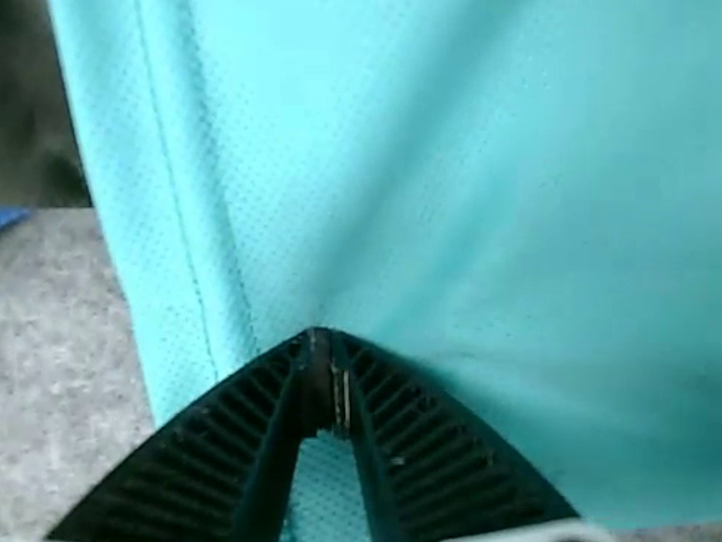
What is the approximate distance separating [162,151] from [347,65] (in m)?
0.034

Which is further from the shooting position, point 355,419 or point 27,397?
point 27,397

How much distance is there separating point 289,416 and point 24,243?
0.193 feet

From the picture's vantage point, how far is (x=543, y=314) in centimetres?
12.0

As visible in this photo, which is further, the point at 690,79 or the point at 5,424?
the point at 5,424

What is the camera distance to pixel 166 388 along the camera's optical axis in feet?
0.407

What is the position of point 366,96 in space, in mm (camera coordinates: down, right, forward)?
(-29, 1, 110)

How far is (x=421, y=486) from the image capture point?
90 millimetres

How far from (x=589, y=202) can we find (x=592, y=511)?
5.9 cm

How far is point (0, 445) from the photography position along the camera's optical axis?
13.4 cm

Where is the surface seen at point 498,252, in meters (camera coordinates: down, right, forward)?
(-0.003, 0.024, 0.118)

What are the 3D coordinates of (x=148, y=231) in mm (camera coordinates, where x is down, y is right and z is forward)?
(-7, -36, 116)

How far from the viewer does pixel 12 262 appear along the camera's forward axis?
0.407 ft

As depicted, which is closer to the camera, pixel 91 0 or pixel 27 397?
pixel 91 0

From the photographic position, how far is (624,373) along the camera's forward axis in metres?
0.123

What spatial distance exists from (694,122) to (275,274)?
0.249 feet

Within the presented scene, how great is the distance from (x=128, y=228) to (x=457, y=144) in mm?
58

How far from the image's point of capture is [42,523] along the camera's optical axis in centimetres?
13.8

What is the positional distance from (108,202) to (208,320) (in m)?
0.026

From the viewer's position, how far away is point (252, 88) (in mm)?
111

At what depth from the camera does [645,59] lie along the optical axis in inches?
4.35
